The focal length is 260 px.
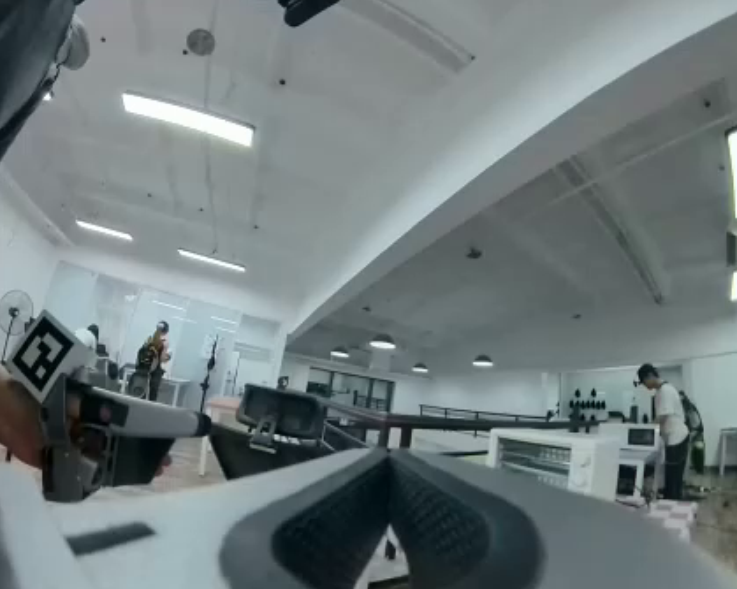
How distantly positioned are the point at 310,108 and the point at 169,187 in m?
3.16

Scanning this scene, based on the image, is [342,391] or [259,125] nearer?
[259,125]

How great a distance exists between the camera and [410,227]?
67.86 inches

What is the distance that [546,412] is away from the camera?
496.8 cm

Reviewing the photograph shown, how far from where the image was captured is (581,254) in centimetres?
349.7

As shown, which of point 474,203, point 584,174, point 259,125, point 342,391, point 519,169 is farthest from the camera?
point 342,391

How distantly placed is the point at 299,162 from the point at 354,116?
102.7cm

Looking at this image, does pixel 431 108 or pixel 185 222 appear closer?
pixel 431 108

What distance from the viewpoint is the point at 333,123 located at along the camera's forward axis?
2653 millimetres

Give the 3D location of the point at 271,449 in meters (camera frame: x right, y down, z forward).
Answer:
(-0.369, 0.561, 0.864)

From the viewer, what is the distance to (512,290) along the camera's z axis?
5.09 meters

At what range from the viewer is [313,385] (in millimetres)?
6869

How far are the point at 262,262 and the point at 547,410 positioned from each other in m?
7.52

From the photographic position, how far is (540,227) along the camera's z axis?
327.7cm

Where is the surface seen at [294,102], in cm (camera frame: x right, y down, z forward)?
(-78.8, -198.8, 245.5)

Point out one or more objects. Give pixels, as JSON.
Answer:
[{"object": "oven", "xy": [567, 456]}]

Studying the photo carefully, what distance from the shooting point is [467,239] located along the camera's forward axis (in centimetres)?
395.4

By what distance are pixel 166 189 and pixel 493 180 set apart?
5.18 meters
